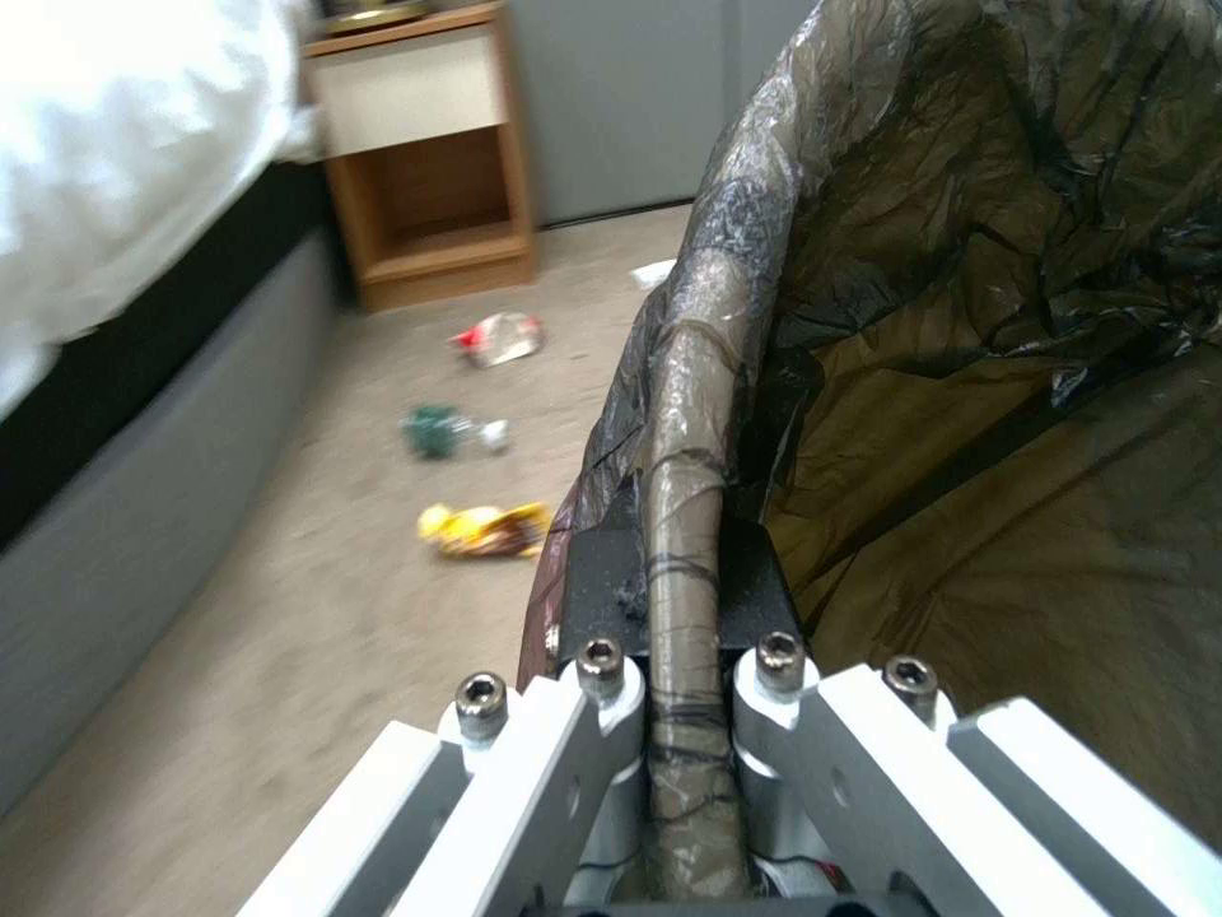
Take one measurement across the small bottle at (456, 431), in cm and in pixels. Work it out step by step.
Physical size ≈ 16.0 cm
Edges: (402, 431), (507, 431)
Size in pixels = 507 - 402 = 105 px
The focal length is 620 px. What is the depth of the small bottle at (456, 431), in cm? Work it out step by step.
Distance = focal length * physical size / size in pixels = 620 * 16.0 / 105 = 94.5 cm
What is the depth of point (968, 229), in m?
0.161
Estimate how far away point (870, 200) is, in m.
0.150
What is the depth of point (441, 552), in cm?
83.3
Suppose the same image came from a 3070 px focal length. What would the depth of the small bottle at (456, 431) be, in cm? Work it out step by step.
Distance = focal length * physical size / size in pixels = 3070 * 16.0 / 105 = 467.8 cm
